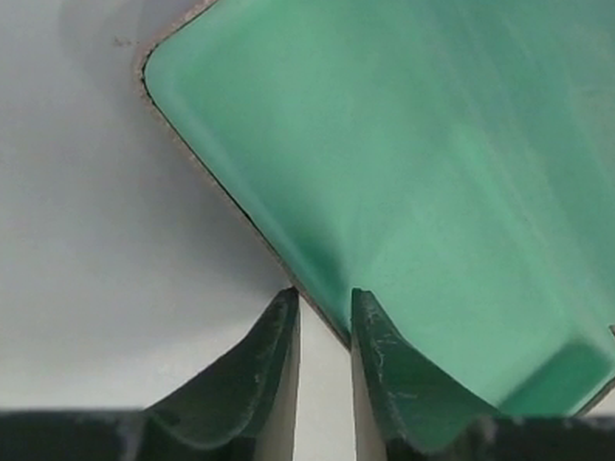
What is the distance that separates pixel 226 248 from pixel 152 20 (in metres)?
0.052

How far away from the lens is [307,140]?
142 millimetres

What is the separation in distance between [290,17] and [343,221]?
5.0 centimetres

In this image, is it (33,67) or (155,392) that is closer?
(33,67)

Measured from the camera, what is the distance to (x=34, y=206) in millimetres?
125

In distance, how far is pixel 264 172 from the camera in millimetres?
140

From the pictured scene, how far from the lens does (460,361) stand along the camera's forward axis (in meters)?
0.174

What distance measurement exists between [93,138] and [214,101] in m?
0.026

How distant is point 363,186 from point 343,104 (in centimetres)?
2.1

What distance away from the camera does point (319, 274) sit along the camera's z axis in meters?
0.151

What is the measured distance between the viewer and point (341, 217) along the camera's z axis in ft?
0.490

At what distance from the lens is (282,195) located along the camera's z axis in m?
0.143

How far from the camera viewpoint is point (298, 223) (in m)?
0.146

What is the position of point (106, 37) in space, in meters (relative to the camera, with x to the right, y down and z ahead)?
(-0.040, -0.038, 0.121)

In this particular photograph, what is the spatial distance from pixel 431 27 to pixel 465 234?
5.5 centimetres

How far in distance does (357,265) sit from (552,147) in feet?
0.184

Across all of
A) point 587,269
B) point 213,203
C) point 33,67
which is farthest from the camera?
point 587,269

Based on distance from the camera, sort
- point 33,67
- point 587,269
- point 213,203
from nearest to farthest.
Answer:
point 33,67
point 213,203
point 587,269

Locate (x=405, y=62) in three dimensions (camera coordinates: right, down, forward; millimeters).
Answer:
(24, -41, 145)

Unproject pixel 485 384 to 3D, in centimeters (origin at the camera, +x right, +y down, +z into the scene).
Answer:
(5.4, 4.6, 18.0)

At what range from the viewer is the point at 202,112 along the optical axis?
0.432 ft
